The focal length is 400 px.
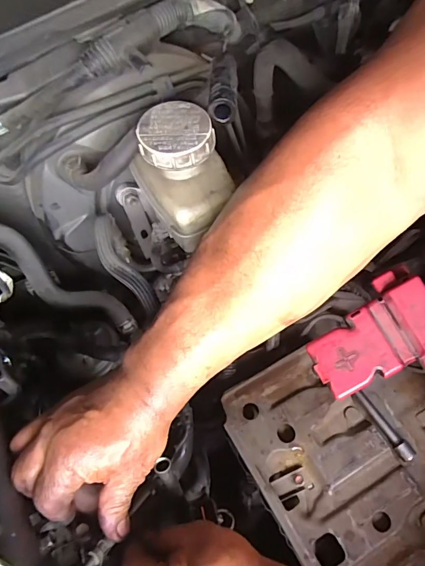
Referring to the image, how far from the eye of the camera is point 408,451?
0.421 m

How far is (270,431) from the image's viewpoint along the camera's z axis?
17.75 inches

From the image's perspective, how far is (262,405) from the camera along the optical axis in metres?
0.468

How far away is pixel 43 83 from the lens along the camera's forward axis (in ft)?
1.158

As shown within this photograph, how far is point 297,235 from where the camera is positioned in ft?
0.795

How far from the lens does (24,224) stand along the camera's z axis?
51.7 cm

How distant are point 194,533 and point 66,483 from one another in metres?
0.100

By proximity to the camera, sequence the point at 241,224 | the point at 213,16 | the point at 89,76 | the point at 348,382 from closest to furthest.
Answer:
1. the point at 241,224
2. the point at 348,382
3. the point at 89,76
4. the point at 213,16

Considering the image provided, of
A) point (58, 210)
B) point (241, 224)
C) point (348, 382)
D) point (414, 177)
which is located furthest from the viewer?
point (58, 210)

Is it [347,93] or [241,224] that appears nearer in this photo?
[347,93]

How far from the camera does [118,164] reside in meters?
0.348

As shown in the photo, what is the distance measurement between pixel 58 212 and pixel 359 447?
40.8cm

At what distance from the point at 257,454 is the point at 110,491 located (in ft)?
0.634

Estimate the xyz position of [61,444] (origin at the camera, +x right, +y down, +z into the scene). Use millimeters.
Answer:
(-104, 113, 278)

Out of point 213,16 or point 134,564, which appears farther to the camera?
point 213,16

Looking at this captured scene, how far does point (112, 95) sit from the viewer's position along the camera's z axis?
0.369 metres

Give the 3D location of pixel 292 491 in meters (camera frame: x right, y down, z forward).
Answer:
(0.089, 0.232, 0.423)

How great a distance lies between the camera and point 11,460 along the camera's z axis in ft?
1.012

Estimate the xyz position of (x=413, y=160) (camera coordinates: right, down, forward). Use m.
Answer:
(0.106, -0.064, 0.213)

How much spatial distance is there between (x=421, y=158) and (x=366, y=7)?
0.312 metres

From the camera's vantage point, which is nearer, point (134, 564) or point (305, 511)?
point (134, 564)

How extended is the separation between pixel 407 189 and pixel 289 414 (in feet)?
1.028

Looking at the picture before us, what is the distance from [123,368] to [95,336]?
18.9 cm
